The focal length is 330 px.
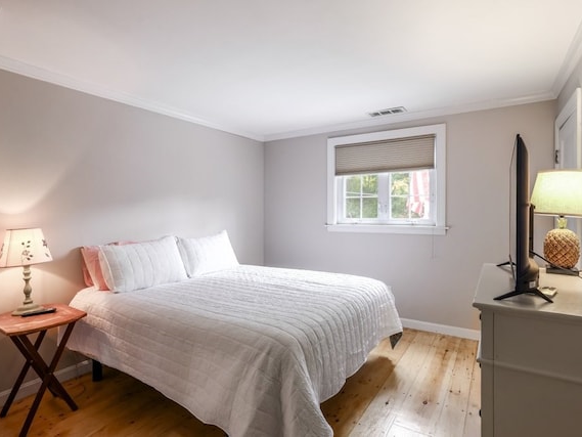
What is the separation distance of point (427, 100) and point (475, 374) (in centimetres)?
246

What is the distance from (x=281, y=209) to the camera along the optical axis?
4.57 meters

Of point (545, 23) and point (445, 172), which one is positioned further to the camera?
point (445, 172)

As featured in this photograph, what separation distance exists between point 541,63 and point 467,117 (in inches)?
36.1

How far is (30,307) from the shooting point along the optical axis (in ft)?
7.27

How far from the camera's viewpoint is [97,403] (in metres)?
2.26

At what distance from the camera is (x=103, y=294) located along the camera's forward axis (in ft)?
8.11

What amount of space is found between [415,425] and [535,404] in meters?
1.13

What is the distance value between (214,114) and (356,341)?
2.75 m

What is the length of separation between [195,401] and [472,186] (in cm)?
310

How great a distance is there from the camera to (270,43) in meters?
2.08

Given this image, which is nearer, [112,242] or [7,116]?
[7,116]

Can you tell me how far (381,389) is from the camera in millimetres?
2423

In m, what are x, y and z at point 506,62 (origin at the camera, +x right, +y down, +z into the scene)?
(1.57, -1.13, 2.39)

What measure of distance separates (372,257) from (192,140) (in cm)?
247

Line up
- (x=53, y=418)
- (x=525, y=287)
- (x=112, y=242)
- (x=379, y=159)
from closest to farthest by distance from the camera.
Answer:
(x=525, y=287), (x=53, y=418), (x=112, y=242), (x=379, y=159)

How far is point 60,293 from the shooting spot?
102 inches

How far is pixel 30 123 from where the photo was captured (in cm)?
240

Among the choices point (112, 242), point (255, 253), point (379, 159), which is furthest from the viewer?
point (255, 253)

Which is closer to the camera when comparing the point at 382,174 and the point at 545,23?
the point at 545,23

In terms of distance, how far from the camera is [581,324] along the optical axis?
1012 millimetres

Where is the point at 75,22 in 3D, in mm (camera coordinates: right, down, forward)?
(-1223, -1113, 1843)

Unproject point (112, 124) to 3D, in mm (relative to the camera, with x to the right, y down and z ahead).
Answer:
(-1614, -848, 2935)
